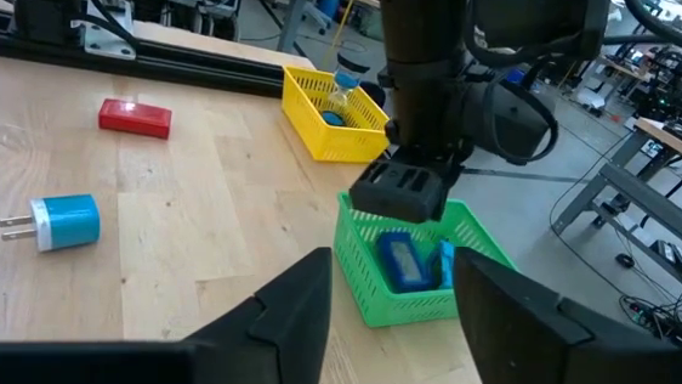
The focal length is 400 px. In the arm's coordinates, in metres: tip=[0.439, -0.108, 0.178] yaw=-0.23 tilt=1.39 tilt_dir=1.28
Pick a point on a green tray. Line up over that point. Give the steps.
Green tray: pixel (419, 266)
Going straight down, the gripper lands: below the picture
Offset right in the picture ≈ 0.104 m
Offset up in the picture ≈ 0.193 m
Picture right, in the arm's axes = (cos(yaw), sin(yaw)) = (cos(-0.23), sin(-0.23)) = (0.974, -0.228)
Picture up, in the arm's axes = (-sin(yaw), cos(yaw)) = (0.228, 0.974)
Move = offset right × picture right + offset up × picture up = 0.104 × (0.974, -0.228) + 0.193 × (0.228, 0.974) = (0.145, 0.164) m
Goal = tip + move = (0.439, -0.108) + (0.145, 0.164) = (0.584, 0.056) m
Distance to move = √(0.145² + 0.164²) = 0.219 m
Already lined up (within 0.02 m)? 0.219 ≥ 0.02, so no
